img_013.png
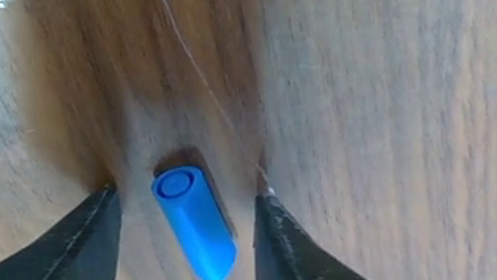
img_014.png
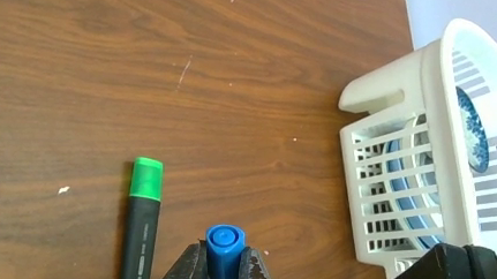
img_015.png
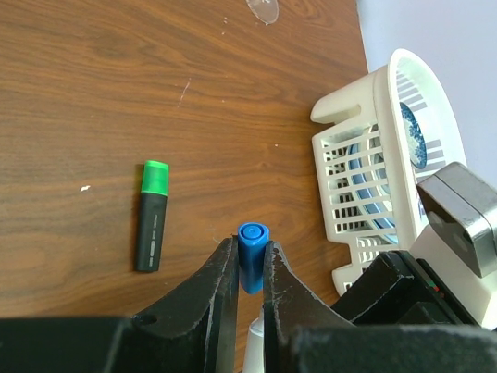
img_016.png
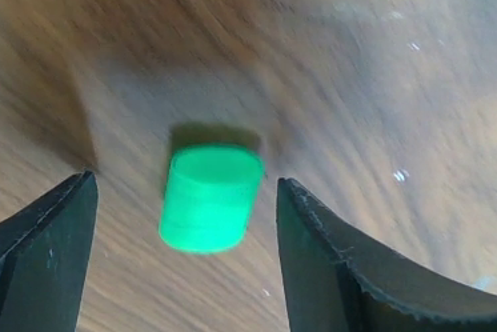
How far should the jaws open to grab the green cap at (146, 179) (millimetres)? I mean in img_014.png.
22 mm

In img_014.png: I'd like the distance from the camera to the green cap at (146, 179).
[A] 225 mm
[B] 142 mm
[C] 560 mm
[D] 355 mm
D

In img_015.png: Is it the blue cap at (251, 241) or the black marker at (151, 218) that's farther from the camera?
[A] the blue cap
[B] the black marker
B

